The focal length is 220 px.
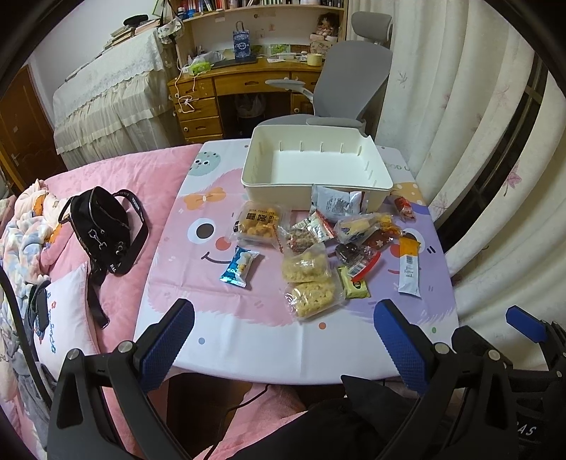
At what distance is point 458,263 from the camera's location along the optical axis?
36.1 centimetres

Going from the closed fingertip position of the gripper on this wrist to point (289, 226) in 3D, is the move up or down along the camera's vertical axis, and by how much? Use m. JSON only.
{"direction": "up", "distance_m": 0.062}

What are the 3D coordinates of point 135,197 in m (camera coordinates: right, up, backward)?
(-0.584, 0.169, -0.717)

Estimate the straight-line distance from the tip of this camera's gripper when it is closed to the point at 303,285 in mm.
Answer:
243

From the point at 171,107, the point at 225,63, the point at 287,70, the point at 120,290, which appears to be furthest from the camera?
the point at 171,107

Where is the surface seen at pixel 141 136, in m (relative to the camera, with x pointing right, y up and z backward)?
(-1.094, 0.808, -1.292)

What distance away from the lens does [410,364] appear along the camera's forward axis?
2.73 inches

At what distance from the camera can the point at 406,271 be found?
380mm

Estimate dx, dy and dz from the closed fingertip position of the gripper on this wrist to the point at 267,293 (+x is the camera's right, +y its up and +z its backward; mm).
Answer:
(-27, -63, -257)

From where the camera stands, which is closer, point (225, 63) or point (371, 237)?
point (371, 237)

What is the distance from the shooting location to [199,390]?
2.442 feet

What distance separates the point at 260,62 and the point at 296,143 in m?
1.105

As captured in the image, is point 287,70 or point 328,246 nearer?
point 328,246

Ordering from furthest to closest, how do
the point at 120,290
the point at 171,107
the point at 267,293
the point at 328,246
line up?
the point at 171,107 → the point at 120,290 → the point at 328,246 → the point at 267,293

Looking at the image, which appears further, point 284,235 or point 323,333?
point 284,235

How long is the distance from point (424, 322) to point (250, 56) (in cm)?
183.2

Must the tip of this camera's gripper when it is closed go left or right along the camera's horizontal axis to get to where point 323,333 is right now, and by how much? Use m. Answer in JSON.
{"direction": "right", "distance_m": 0.072}

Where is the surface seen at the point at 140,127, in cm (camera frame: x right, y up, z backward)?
(-107.0, 84.6, -122.6)

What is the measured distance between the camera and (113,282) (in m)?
0.535

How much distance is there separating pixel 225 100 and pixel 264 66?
42.2 cm

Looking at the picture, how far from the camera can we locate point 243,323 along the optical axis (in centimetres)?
35.9

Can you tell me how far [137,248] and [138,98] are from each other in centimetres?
124.0

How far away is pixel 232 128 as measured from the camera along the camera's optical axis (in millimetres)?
1584

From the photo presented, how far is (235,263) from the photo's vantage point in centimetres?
39.6

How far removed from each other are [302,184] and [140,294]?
53.6cm

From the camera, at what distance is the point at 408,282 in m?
0.369

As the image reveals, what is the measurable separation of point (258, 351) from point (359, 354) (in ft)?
0.568
